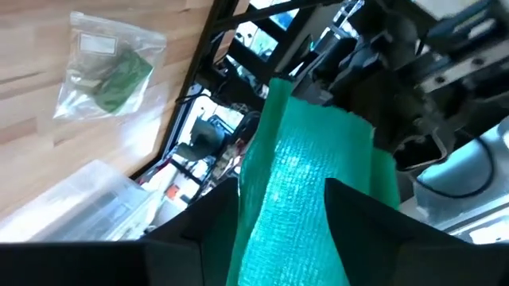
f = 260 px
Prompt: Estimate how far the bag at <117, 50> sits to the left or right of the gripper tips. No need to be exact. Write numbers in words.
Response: Left by twenty-two centimetres

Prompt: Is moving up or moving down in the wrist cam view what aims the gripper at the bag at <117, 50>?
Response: Up

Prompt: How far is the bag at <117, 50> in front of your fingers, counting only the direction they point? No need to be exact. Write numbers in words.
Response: Thirty centimetres

